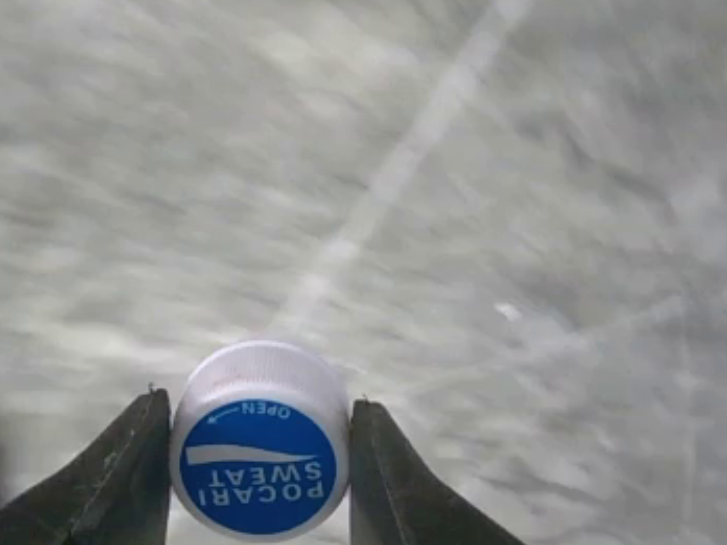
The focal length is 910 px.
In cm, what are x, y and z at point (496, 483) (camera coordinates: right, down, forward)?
(3.9, 6.3, 27.2)

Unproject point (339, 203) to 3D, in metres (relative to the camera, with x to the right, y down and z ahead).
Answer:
(-0.008, -0.020, 0.266)

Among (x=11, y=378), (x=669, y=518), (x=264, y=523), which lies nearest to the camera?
(x=264, y=523)

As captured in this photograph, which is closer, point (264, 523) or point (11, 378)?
point (264, 523)

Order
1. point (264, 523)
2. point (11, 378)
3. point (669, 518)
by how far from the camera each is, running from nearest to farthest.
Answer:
1. point (264, 523)
2. point (669, 518)
3. point (11, 378)

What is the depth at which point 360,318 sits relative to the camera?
0.27 m

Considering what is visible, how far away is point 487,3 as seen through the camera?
0.810 feet

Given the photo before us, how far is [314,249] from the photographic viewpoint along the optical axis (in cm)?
27.0

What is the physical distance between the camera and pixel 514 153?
25.3 centimetres

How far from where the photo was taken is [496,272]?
260 millimetres

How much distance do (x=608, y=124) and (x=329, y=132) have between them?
0.251 ft

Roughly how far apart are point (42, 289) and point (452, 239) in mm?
135

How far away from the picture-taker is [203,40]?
0.27m

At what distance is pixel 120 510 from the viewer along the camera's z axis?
0.10 m

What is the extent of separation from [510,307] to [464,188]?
3.6 centimetres

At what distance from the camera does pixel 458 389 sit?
26.9 cm

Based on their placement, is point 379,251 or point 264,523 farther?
point 379,251

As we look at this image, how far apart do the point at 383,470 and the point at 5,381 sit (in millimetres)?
230

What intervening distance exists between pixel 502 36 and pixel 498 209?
0.153ft

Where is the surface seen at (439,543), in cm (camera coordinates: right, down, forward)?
(0.7, 2.6, 8.8)

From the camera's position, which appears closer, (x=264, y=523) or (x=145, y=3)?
(x=264, y=523)

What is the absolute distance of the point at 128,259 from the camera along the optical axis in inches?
11.17

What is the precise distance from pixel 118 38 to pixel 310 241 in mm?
84
